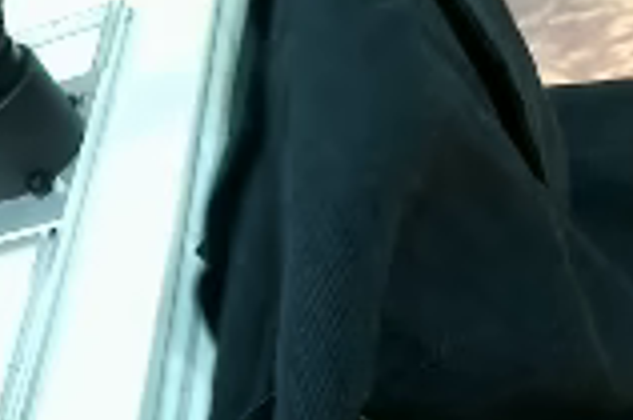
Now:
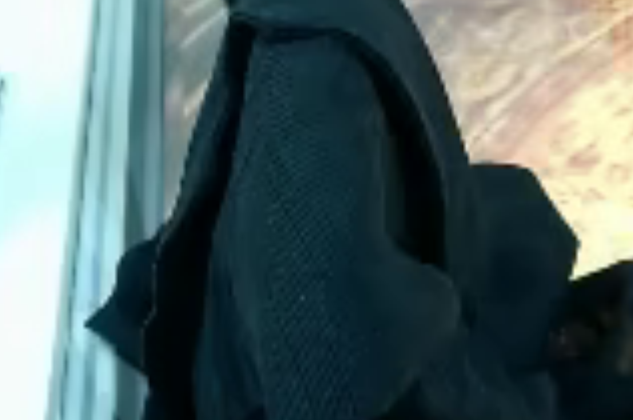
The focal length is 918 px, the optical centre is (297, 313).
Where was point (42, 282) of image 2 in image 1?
[154, 209]
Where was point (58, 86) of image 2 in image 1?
[184, 14]
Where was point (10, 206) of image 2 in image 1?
[129, 134]
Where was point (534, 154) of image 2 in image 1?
out of view
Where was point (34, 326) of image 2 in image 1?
[143, 252]
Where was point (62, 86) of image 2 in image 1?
[188, 14]
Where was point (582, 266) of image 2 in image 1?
out of view
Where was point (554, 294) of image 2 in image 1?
out of view
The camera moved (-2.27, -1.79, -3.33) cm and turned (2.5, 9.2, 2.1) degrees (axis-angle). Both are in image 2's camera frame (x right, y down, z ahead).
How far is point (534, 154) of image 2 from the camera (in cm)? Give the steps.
Same point in image 1: out of view, so can't triangulate
Estimated depth ~ 63.8 cm
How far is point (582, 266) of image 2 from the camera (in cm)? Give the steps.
Same point in image 1: out of view, so can't triangulate
Estimated depth ~ 56.2 cm
